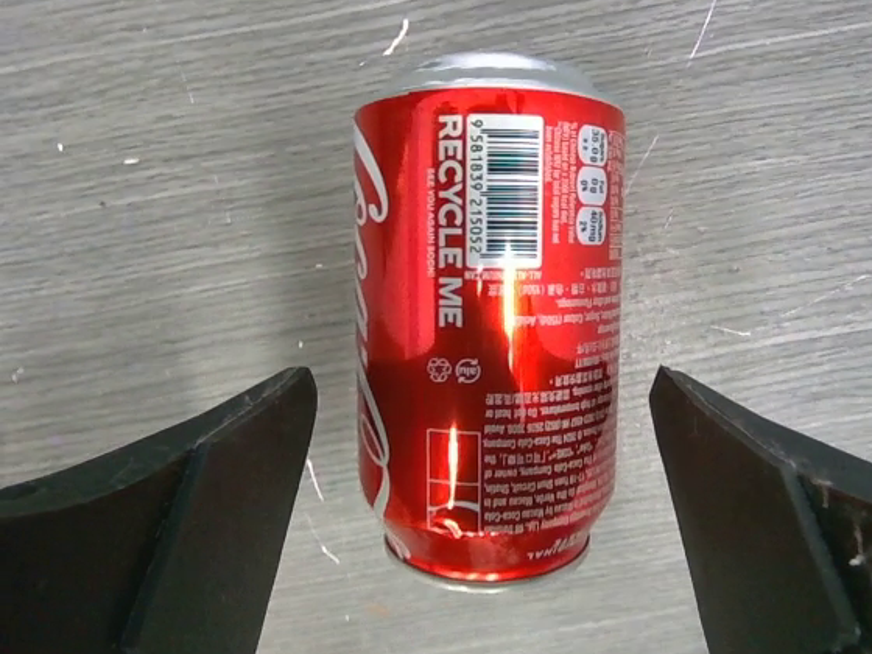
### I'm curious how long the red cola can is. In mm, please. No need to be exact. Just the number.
106

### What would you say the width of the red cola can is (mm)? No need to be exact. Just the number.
56

